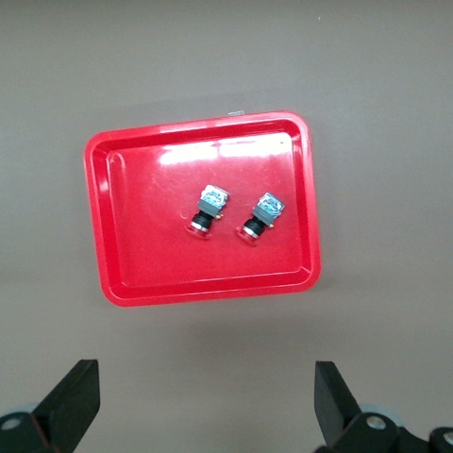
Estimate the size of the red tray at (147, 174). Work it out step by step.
Physical size ≈ 33.8 cm
Opposite edges: (92, 221), (315, 199)
Size in pixels = √((315 − 92)² + (221 − 199)²) = 224 px
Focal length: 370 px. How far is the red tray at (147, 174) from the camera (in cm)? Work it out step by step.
Depth = focal length × physical size / size in pixels = 370 × 33.8 / 224 = 55.8 cm
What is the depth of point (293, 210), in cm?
56.9
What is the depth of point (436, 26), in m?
0.53
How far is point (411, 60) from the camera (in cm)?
53.2
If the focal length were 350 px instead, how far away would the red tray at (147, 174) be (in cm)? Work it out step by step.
Depth = focal length × physical size / size in pixels = 350 × 33.8 / 224 = 52.8 cm
